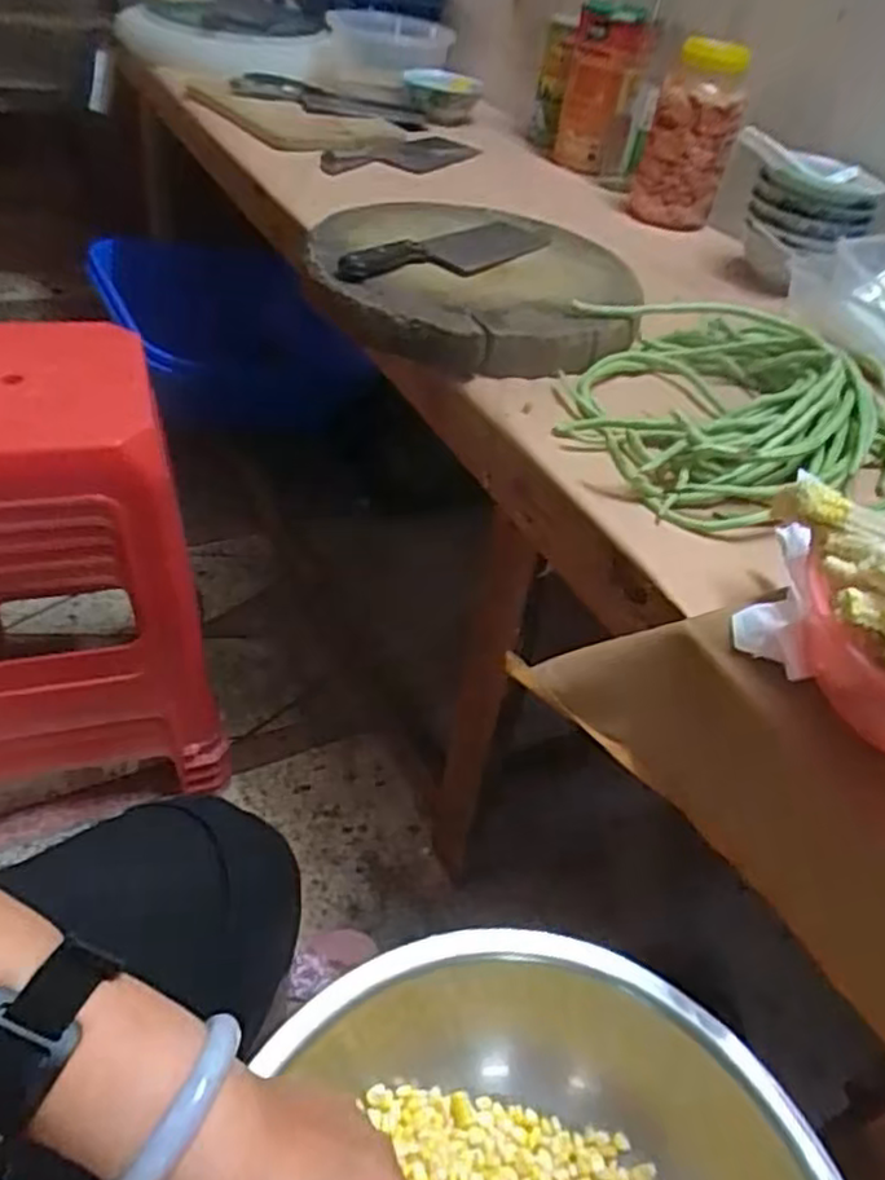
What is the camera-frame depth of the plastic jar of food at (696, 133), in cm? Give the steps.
Edge pixels: (721, 40), (664, 229)
True span parallel to the image plane: about 27.8 cm
Span in pixels = sqrt((721 - 664)^2 + (229 - 40)^2) = 197 px
Focal length: about 810 px
Distance = focal length * true span / span in pixels = 810 * 27.8 / 197 = 114.3 cm
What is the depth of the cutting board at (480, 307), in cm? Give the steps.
Edge pixels: (305, 267), (636, 322)
True span parallel to the image plane: about 36.0 cm
Span in pixels = sqrt((636 - 305)^2 + (322 - 267)^2) = 336 px
Distance = focal length * true span / span in pixels = 810 * 36.0 / 336 = 86.8 cm
